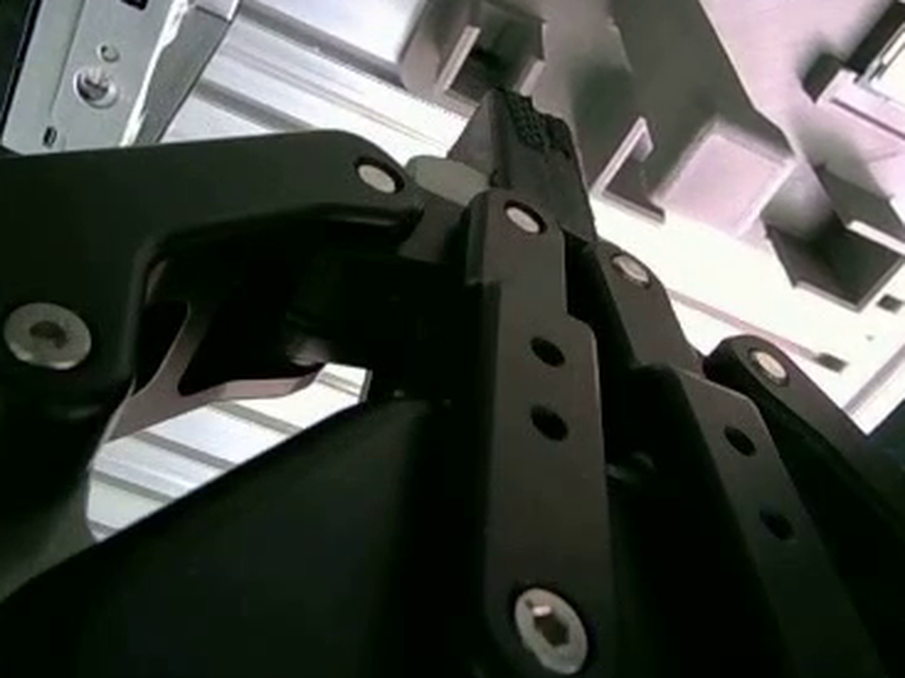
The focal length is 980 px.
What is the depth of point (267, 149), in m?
0.112
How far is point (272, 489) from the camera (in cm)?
7.4
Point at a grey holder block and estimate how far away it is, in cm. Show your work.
Position in the image: (864, 245)
Edges: (802, 288), (880, 195)
Size in pixels = √((880 - 802)² + (288 - 195)²) = 121 px
Physical size ≈ 4.9 cm
Depth = focal length · physical size / size in pixels = 980 · 4.9 / 121 = 39.7 cm
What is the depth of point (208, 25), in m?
0.360
